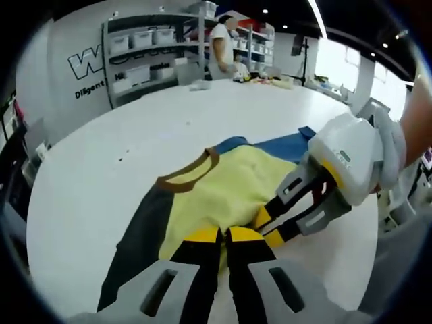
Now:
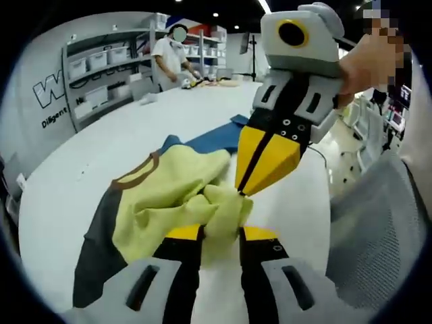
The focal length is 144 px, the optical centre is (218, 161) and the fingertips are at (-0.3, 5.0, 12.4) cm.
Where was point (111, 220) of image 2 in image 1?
[159, 230]
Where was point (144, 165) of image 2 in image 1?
[199, 162]
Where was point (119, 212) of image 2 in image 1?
[170, 222]
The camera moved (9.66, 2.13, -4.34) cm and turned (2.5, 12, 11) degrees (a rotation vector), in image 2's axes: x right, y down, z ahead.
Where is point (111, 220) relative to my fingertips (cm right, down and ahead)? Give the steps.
In image 1: (159, 230)
Lens distortion: too large to triangulate
Depth ≈ 18.6 cm
Right of the camera ≈ -19.2 cm
Down from the camera ≈ 10.4 cm
From the fingertips = (right, down, depth) − fingertips = (-19.2, 10.4, 18.6) − (-0.3, 5.0, 12.4) = (-18.9, 5.4, 6.2) cm
Would the fingertips close on that exact spot? no
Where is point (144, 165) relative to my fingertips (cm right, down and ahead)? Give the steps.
In image 1: (199, 162)
Lens distortion: too large to triangulate
Depth ≈ 30.9 cm
Right of the camera ≈ -17.7 cm
Down from the camera ≈ 0.8 cm
From the fingertips = (right, down, depth) − fingertips = (-17.7, 0.8, 30.9) − (-0.3, 5.0, 12.4) = (-17.4, -4.2, 18.5) cm
Would the fingertips close on that exact spot? no
